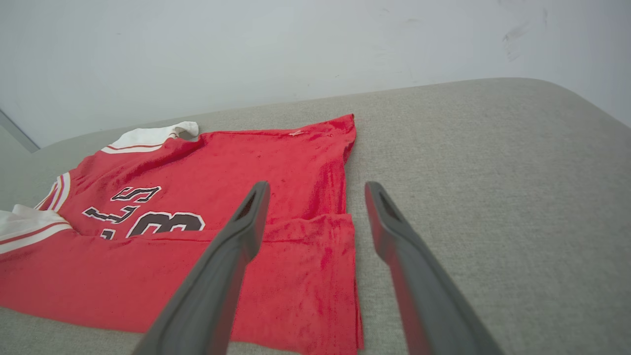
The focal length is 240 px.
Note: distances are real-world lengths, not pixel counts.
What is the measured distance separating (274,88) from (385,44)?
27.2cm

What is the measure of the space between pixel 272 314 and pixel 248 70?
1.806 feet

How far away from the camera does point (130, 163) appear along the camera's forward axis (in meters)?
0.32

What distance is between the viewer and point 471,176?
219 mm

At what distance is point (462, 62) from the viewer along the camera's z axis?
0.52 meters

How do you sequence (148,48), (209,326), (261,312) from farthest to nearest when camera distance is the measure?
(148,48) > (261,312) > (209,326)

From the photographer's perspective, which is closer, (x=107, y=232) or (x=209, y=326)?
(x=209, y=326)

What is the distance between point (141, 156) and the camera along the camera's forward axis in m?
0.34

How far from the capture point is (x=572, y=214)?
17.7cm

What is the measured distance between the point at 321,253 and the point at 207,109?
600mm

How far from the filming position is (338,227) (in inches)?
7.27

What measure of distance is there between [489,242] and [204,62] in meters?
0.64

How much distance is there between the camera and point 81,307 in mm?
187

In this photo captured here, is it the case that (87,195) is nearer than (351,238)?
No

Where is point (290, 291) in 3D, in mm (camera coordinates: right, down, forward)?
(-17, 82, 167)

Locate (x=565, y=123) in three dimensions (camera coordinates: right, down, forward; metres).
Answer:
(0.285, -0.058, 0.261)

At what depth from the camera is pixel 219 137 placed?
13.12 inches

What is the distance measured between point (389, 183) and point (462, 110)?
0.17m

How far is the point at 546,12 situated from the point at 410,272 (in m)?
0.65

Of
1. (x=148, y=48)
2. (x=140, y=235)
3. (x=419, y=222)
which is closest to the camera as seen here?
(x=419, y=222)

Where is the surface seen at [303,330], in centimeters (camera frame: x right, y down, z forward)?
(-0.7, 9.8, 15.0)

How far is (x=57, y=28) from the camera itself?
546mm

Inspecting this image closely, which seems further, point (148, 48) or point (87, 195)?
point (148, 48)
